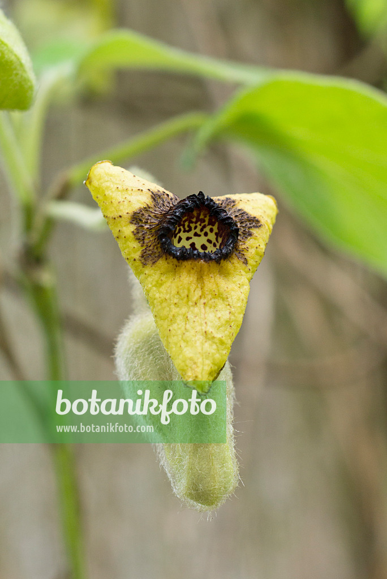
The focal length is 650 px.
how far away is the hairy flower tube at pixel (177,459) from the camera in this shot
76 mm
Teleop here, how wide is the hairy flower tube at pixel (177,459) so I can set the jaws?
11 mm
